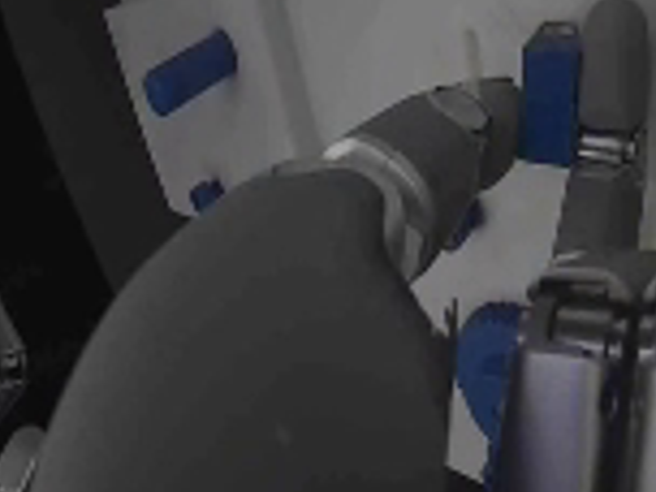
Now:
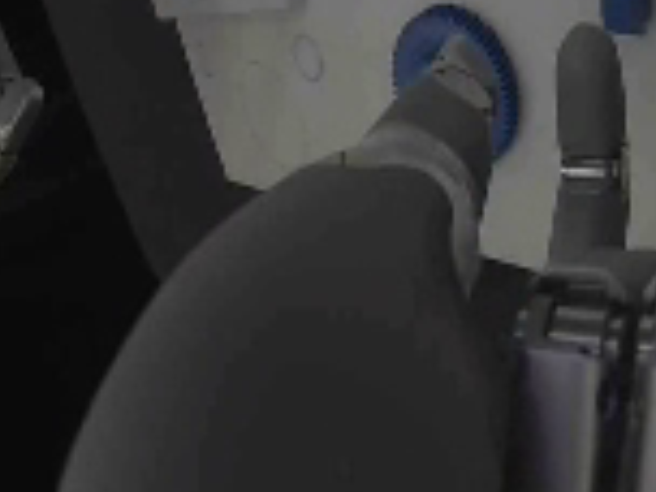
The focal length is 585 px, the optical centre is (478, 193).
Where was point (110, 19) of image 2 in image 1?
[114, 171]
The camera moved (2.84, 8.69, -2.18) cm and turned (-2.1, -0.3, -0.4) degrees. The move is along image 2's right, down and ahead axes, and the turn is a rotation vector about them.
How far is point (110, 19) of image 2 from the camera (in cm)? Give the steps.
Same point in image 1: (114, 171)
Lens distortion: too large to triangulate
Depth by eye ≈ 42.8 cm
